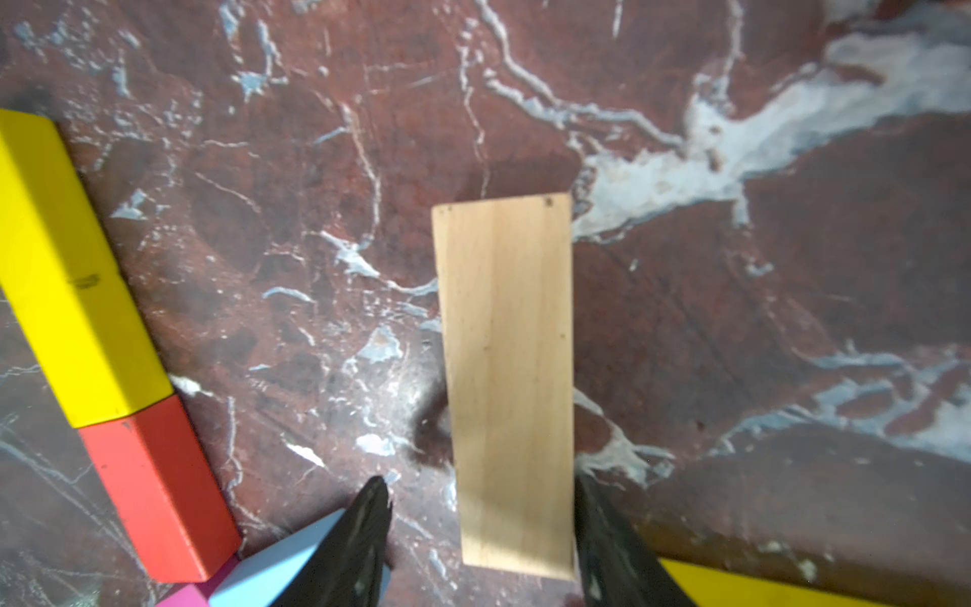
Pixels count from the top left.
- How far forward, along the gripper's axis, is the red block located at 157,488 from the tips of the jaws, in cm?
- 1.2 cm from the fingertips.
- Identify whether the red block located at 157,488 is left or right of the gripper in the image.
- From what I can see, left.
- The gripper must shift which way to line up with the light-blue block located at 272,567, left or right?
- Confirmed: left.
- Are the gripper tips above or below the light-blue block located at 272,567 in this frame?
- The gripper tips appear above the light-blue block located at 272,567 in the frame.
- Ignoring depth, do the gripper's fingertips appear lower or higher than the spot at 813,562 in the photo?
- The gripper's fingertips are higher in the photo.
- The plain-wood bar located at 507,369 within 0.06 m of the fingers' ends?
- Yes.
